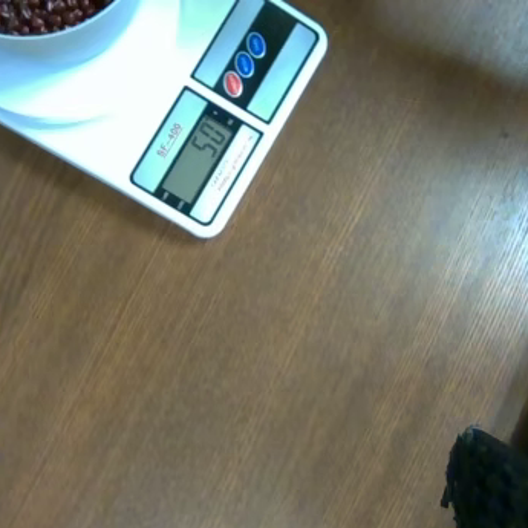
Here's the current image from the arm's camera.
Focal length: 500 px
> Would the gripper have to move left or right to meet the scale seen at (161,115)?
Pretty sure it's left.
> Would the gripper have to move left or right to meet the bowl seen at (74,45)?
Pretty sure it's left.
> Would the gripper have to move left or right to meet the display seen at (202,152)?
Pretty sure it's left.
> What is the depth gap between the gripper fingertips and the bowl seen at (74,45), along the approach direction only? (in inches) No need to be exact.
Still 8 inches.
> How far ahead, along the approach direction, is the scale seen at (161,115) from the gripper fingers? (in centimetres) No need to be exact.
I'd say 24 centimetres.
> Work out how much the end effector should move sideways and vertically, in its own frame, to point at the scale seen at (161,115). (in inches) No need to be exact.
Go 2 inches left and 1 inch up.
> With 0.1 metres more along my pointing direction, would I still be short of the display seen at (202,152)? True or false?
True.
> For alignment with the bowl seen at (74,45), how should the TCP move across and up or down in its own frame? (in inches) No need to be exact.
Shift 3 inches left and 3 inches up.
